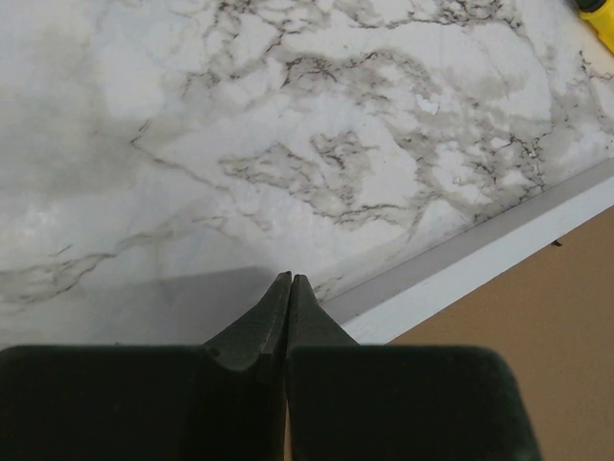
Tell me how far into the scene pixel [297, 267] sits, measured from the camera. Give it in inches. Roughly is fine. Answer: 7 inches.
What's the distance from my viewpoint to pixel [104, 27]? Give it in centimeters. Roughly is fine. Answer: 13 centimeters.
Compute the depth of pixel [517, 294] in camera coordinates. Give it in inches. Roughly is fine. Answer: 9 inches.
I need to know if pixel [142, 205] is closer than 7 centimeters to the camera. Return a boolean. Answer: False
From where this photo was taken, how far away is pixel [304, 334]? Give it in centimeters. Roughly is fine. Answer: 9 centimeters.
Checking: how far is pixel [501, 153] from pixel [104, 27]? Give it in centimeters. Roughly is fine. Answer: 21 centimeters.
